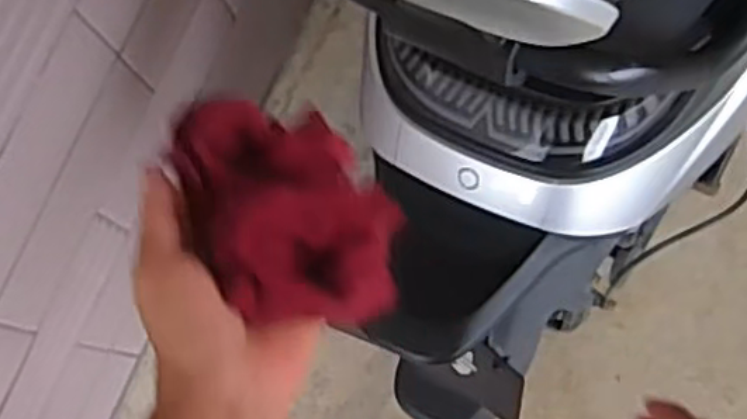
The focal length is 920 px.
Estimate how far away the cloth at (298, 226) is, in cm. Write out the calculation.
Edges: (181, 215), (402, 215)
Real size ≈ 10.3 cm
Size in the image = 402 - 181 = 221 px
Distance from the camera = focal length * real size / size in the image = 920 * 10.3 / 221 = 42.9 cm
